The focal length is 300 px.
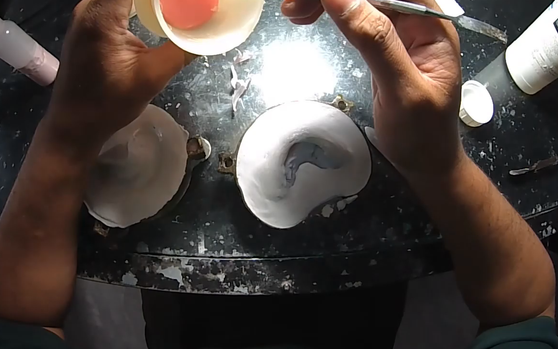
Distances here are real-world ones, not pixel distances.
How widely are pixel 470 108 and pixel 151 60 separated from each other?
0.28 m

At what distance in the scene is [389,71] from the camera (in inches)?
4.80

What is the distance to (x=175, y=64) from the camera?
162 millimetres

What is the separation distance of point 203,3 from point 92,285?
1.16m

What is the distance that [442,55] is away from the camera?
0.405 ft

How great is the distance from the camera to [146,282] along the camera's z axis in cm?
23.2

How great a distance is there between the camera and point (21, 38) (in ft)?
0.61

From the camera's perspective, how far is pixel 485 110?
24.3 centimetres

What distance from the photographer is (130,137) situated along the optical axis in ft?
0.70

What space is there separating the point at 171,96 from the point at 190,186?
0.288 feet

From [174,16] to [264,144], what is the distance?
0.370 ft

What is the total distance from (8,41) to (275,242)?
0.32m

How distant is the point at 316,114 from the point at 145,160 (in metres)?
0.14

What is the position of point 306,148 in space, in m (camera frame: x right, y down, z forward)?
(0.021, -0.019, 0.225)

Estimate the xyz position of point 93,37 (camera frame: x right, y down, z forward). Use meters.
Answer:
(-0.096, -0.071, 0.120)

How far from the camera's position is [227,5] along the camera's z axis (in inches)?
6.23

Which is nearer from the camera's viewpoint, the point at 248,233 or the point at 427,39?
the point at 427,39

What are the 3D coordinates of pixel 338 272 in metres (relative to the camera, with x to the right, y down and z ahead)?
(0.052, 0.083, 0.240)

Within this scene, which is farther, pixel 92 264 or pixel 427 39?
pixel 92 264

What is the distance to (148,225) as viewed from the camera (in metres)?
0.24
